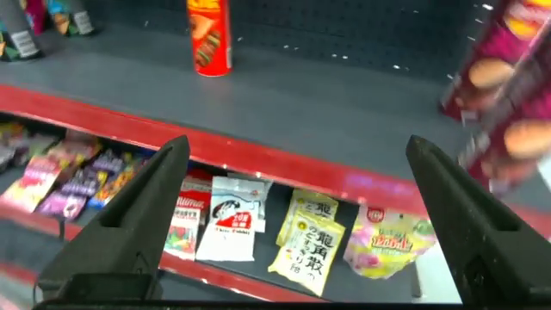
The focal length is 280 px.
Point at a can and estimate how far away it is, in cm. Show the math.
Position in the image: (215, 52)
Opposite edges: (191, 38), (230, 36)
Size in the image = sqrt((230 - 191)^2 + (38 - 36)^2) = 39 px
Real size ≈ 6.1 cm
Distance = focal length * real size / size in the image = 280 * 6.1 / 39 = 43.8 cm
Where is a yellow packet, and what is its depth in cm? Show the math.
Position in the image: (306, 253)
Opposite edges: (294, 281), (325, 218)
Size in the image = sqrt((325 - 294)^2 + (281 - 218)^2) = 70 px
Real size ≈ 18.3 cm
Distance = focal length * real size / size in the image = 280 * 18.3 / 70 = 73.2 cm
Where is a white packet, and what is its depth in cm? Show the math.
Position in the image: (238, 197)
Opposite edges: (224, 260), (239, 179)
Size in the image = sqrt((239 - 224)^2 + (260 - 179)^2) = 82 px
Real size ≈ 21.4 cm
Distance = focal length * real size / size in the image = 280 * 21.4 / 82 = 73.1 cm
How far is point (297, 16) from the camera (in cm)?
54.7
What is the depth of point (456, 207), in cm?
8.9
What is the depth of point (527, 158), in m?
0.295
